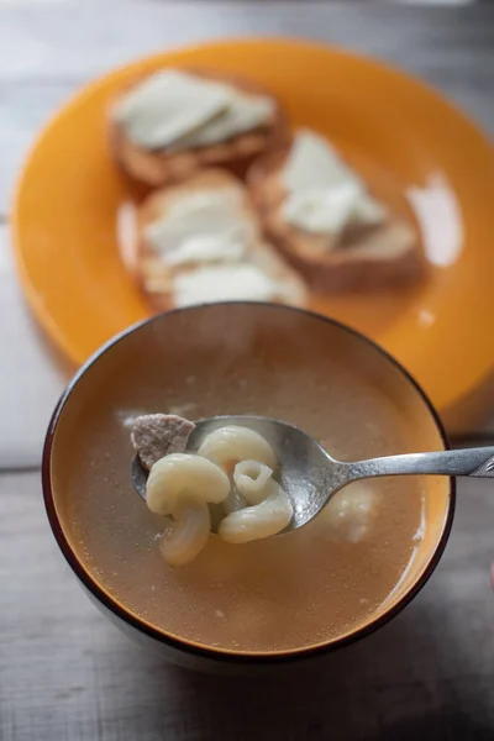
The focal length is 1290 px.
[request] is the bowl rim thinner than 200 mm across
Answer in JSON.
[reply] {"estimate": true}
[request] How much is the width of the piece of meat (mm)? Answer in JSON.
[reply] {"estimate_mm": 15}
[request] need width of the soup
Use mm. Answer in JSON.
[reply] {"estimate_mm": 129}
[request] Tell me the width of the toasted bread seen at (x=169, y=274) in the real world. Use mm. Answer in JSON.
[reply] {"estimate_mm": 64}
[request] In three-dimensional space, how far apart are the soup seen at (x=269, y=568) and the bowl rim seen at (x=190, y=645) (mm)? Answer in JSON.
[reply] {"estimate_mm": 49}
